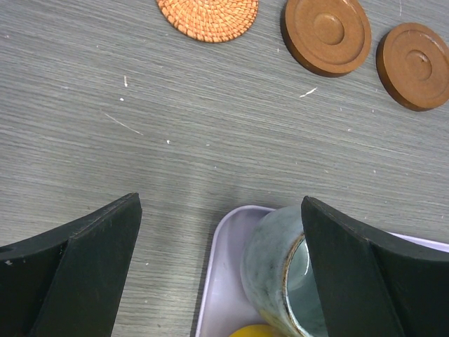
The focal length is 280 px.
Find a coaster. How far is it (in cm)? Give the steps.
Location: (215, 21)
Opposite edges: (169, 21), (253, 21)
Span in pixels = 253 - 169 = 84 px
Actual span: about 8.7 cm
Distance from the camera = focal length * actual span / span in pixels = 280 * 8.7 / 84 = 29.0 cm
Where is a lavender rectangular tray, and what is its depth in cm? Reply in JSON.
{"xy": [226, 312], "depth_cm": 23.9}
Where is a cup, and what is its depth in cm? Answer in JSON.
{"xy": [278, 280], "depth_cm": 17.0}
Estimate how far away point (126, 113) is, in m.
0.245
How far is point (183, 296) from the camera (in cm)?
23.5
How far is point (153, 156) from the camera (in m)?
0.246
